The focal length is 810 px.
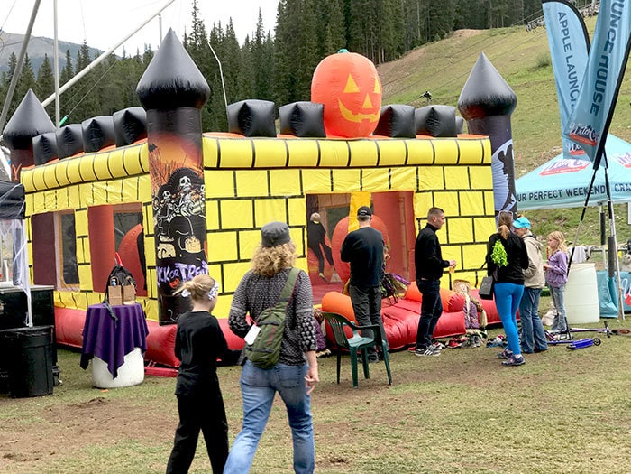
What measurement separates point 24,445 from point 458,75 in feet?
184

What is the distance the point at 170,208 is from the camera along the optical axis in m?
8.69

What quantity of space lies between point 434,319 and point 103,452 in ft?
14.5

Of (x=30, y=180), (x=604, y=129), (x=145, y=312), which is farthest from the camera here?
(x=30, y=180)

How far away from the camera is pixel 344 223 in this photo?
1144cm

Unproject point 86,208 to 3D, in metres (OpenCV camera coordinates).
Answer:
(-3.00, -0.38, 10.63)

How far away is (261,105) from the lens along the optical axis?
934 cm

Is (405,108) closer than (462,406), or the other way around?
(462,406)

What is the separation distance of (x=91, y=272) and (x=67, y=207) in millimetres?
1066

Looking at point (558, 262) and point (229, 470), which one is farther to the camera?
point (558, 262)

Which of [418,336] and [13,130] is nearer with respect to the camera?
[418,336]

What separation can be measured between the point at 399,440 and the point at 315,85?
19.1ft

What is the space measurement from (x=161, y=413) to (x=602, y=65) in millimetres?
5089

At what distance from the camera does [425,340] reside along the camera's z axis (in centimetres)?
895

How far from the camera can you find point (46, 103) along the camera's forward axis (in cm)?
2164

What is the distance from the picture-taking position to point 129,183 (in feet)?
31.5

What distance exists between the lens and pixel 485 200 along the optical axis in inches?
432

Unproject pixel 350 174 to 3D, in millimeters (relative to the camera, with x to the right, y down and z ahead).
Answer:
(425, -762, 9914)

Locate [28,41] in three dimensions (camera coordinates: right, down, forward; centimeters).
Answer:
(-614, -419, 1731)

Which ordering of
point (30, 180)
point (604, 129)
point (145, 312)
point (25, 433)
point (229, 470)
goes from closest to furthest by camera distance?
point (229, 470) < point (25, 433) < point (604, 129) < point (145, 312) < point (30, 180)

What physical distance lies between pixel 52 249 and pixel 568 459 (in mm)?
9445

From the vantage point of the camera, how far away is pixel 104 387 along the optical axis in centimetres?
809

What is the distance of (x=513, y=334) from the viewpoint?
308 inches
